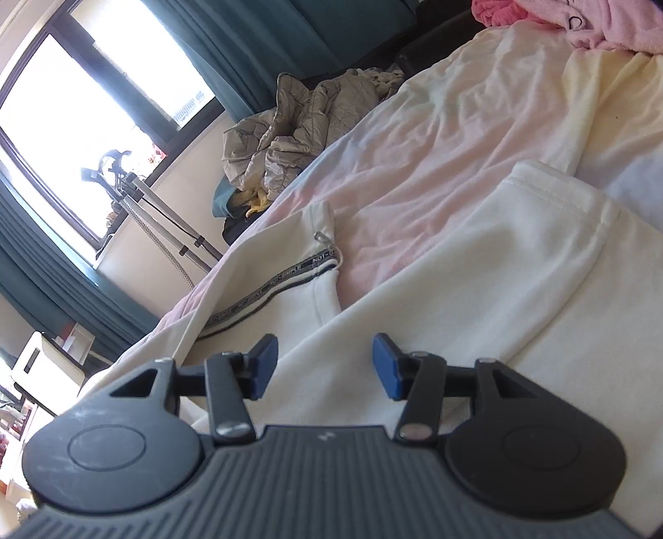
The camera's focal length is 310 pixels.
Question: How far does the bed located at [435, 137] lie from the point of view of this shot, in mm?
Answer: The depth is 317mm.

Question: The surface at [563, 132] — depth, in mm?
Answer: 184mm from the camera.

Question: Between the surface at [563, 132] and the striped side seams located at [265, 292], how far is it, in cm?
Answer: 31.6cm or so.

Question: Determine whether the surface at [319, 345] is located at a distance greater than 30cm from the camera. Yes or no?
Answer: no

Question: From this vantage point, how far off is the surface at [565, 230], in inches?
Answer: 4.9in from the camera.

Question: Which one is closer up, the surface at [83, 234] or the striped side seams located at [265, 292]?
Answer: The striped side seams located at [265, 292] is closest.

